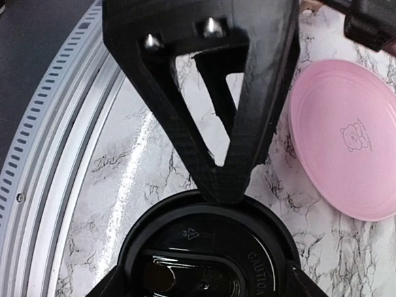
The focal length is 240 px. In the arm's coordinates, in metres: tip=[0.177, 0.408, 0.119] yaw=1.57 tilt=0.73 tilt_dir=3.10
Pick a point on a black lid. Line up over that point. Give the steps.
Black lid: at (205, 270)
Spot straight below the gripper: (203, 278)
Offset right in the image ≈ 0.000 m
Offset up in the image ≈ 0.005 m
Image right, in the arm's axes = (cos(yaw), sin(yaw)) = (cos(1.57), sin(1.57)) = (0.001, 1.000)
Image up, in the arm's axes = (-sin(yaw), cos(yaw)) = (-1.000, 0.001)
Move = offset right · image right + offset up · image up = 0.000 · (0.001, 1.000) + 0.005 · (-1.000, 0.001) = (-0.005, 0.000) m
Target = tip + move = (0.177, 0.408) + (-0.005, 0.000) = (0.172, 0.408) m
Length of the move = √((-0.005)² + 0.000²) = 0.005 m
Lined up before moving (within 0.02 m)? 0.005 < 0.02, so yes
